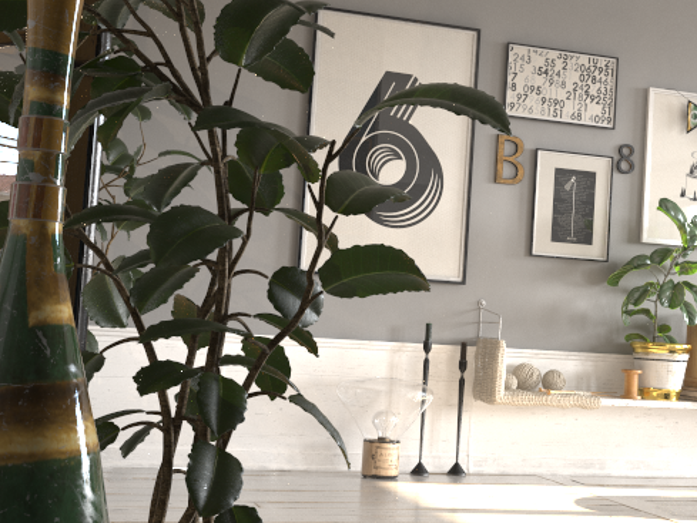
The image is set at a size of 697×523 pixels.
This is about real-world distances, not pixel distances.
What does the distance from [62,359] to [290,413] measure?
174 inches

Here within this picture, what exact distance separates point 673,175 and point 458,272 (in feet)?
4.13

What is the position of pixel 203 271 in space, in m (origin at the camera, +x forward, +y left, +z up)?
(5.71, 0.64, -0.04)

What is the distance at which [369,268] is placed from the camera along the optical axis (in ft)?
6.52

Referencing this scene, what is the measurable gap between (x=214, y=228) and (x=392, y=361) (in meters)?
4.05

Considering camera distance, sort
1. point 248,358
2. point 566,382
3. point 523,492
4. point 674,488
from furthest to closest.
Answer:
point 566,382, point 674,488, point 523,492, point 248,358

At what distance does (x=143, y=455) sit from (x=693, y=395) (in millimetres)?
2598

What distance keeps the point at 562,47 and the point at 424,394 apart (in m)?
1.91

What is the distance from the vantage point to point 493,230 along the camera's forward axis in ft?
19.8

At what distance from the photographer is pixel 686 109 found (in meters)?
6.29

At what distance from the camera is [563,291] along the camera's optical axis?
6119mm

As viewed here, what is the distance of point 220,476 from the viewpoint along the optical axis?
188cm

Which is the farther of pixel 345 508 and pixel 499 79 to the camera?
pixel 499 79

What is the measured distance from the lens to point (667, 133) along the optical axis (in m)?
6.26

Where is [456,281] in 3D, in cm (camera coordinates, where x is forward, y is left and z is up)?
(595, -51, -9)

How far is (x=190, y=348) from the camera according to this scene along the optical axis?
2.12 m

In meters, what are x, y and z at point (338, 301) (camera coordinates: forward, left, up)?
(5.85, 0.04, -0.18)

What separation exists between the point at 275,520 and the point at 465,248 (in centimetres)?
210

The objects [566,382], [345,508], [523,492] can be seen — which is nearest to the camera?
[345,508]

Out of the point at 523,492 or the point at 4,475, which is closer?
the point at 4,475

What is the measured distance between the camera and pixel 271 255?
5787mm

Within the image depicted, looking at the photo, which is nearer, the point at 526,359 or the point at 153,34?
the point at 153,34

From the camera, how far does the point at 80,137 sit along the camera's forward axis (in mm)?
2560
